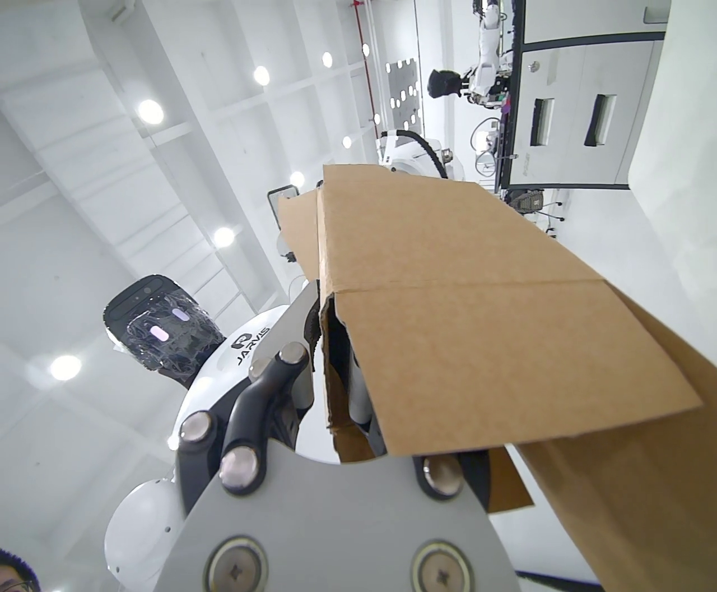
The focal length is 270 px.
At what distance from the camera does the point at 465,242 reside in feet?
0.357

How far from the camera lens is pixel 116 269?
2621 mm

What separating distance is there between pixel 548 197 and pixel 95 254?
4622 millimetres

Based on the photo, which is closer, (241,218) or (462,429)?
(462,429)

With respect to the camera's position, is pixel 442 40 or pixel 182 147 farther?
pixel 442 40

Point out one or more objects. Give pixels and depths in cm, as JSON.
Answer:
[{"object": "carton", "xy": [475, 336], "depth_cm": 7.7}]

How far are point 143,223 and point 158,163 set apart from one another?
32.34 inches

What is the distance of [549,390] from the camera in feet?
0.219

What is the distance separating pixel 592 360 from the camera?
72 millimetres

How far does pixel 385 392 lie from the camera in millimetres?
67

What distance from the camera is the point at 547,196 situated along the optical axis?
109.88 inches

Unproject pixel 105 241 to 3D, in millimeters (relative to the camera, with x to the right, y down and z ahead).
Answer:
(-2276, -424, 2429)

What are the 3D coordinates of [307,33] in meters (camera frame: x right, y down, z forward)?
(-0.707, -4.281, 4.321)

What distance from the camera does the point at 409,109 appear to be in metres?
5.455

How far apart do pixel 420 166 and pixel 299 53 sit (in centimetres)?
561.8

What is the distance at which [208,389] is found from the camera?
37.6cm

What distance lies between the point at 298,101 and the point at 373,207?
536.3 centimetres

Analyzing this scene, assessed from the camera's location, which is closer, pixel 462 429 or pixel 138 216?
pixel 462 429
